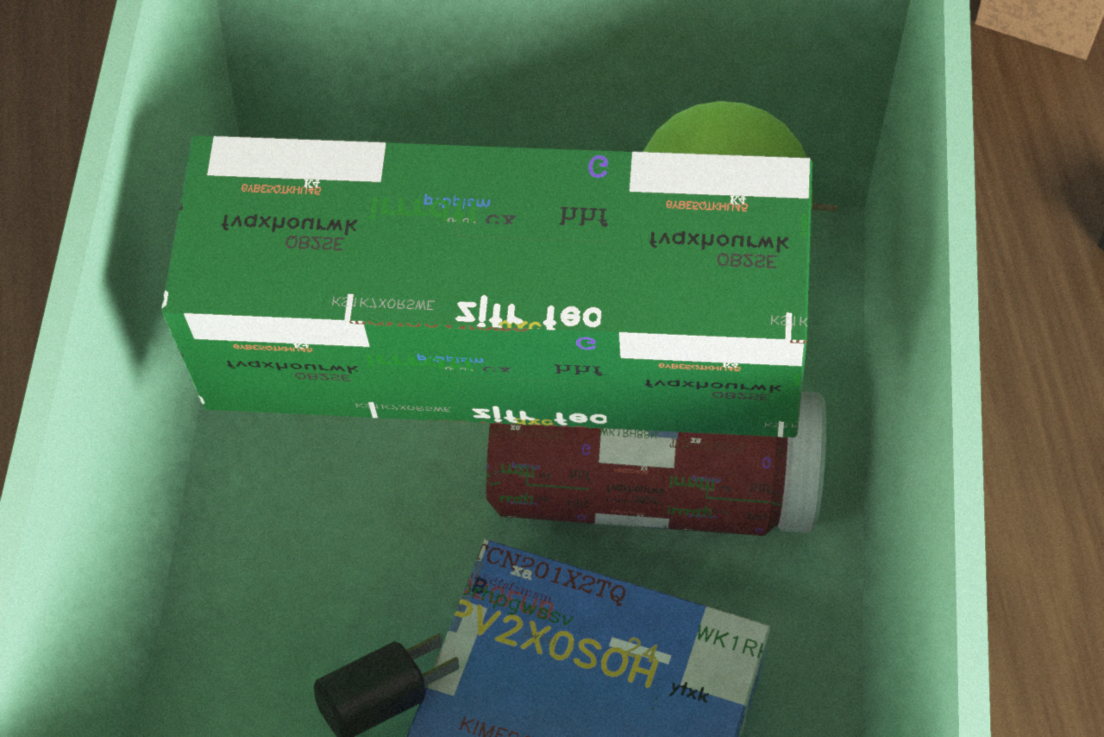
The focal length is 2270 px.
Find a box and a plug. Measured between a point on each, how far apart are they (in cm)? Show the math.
Box: at (493, 284), depth ≈ 74.4 cm
Plug: at (377, 687), depth ≈ 82.8 cm
Gap in the image plane ≈ 15.0 cm
Depth gap = 82.8 - 74.4 = 8.4 cm
Distance = sqrt(gap in the image plane^2 + depth gap^2) = sqrt(15.0^2 + 8.4^2) = 17.2 cm
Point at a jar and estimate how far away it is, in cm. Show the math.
Location: (661, 476)
Opposite edges: (487, 480), (824, 461)
Size in the image = sqrt((824 - 487)^2 + (480 - 461)^2) = 338 px
Real size ≈ 13.3 cm
Distance from the camera = focal length * real size / size in the image = 2270 * 13.3 / 338 = 89.3 cm
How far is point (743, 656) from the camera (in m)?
0.857
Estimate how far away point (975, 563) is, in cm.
68.7
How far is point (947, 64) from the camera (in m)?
0.790
